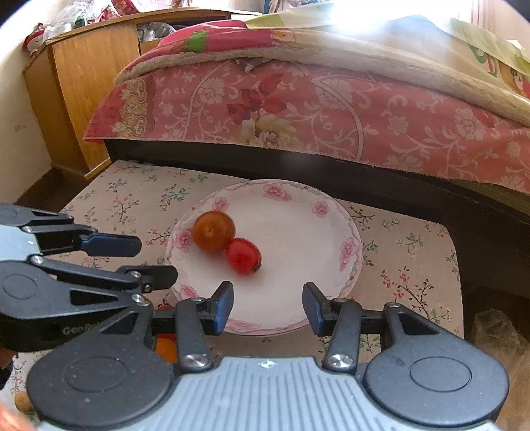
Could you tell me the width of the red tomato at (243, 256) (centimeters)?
Approximately 4 centimeters.
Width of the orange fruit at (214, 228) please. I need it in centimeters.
About 4 centimeters, judging by the image.
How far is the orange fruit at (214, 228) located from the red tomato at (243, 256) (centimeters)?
They're about 4 centimeters apart.
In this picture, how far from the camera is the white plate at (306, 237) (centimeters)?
Its depth is about 25 centimeters.
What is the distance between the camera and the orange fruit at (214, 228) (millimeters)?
Depth: 221 millimeters.
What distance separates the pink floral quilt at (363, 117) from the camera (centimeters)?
The depth is 24 centimeters.
